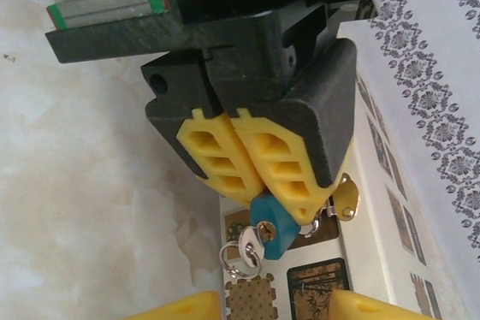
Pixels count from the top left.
- Straight-line from the fingertips, is the white box @ 367,245 at most 8 cm away? Yes or no?
- Yes
- Measured against the silver key @ 250,245, does the white box @ 367,245 sit left or right in the frame?
- Right
- Seen in the photo, is the white box @ 367,245 positioned left or right of the padlock @ 275,225?
- Right
